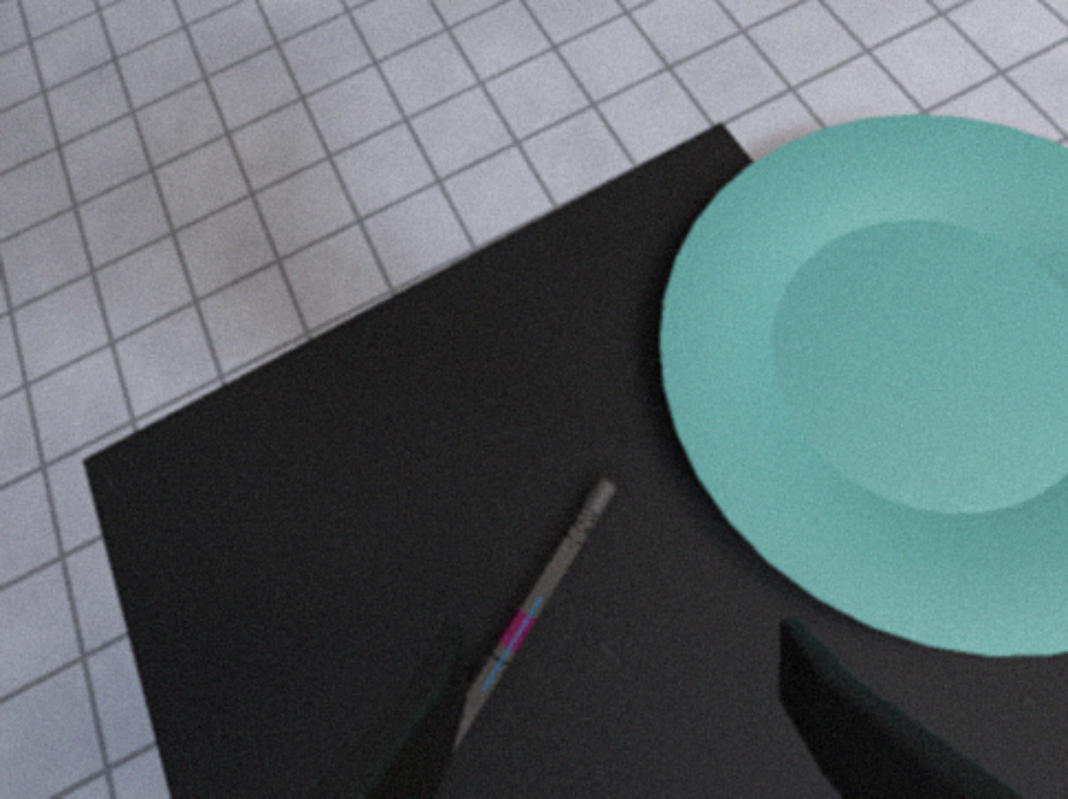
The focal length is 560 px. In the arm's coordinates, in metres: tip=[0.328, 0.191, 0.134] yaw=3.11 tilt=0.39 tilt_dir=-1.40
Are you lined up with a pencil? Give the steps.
Pencil: pixel (534, 599)
Going straight down, the gripper lands at: (618, 603)
Error right in the image ≈ -0.033 m
Error up in the image ≈ 0.002 m
Image right, in the arm's axes = (cos(yaw), sin(yaw)) = (cos(3.11), sin(3.11)) = (-1.000, 0.032)
Image up, in the arm's axes = (-sin(yaw), cos(yaw)) = (-0.032, -1.000)
Move = error right × image right + error up × image up = -0.033 × (-1.000, 0.032) + 0.002 × (-0.032, -1.000) = (0.033, -0.003) m
Target = tip + move = (0.328, 0.191) + (0.033, -0.003) = (0.361, 0.188) m
Length of the move = √(0.033² + (-0.003)²) = 0.033 m
Lined up (within 0.02 m)? 0.033 ≥ 0.02, so no
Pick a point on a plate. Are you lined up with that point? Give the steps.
Plate: pixel (917, 377)
Going straight down, the gripper lands at: (618, 603)
Error right in the image ≈ 0.125 m
Error up in the image ≈ 0.087 m
Image right, in the arm's axes = (cos(yaw), sin(yaw)) = (cos(3.11), sin(3.11)) = (-1.000, 0.032)
Image up, in the arm's axes = (-sin(yaw), cos(yaw)) = (-0.032, -1.000)
Move = error right × image right + error up × image up = 0.125 × (-1.000, 0.032) + 0.087 × (-0.032, -1.000) = (-0.128, -0.083) m
Target = tip + move = (0.328, 0.191) + (-0.128, -0.083) = (0.200, 0.108) m
Length of the move = √((-0.128)² + (-0.083)²) = 0.153 m
Lined up (within 0.02 m)? 0.153 ≥ 0.02, so no
